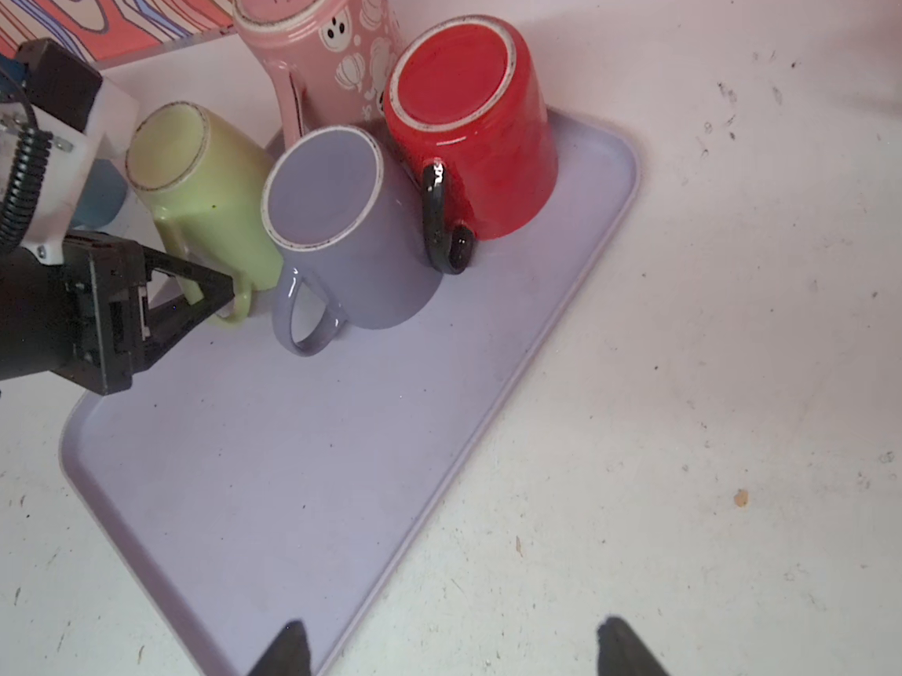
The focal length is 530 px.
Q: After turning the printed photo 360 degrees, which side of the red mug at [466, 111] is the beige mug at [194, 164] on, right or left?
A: left
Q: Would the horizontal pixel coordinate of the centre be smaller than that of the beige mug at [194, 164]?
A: no
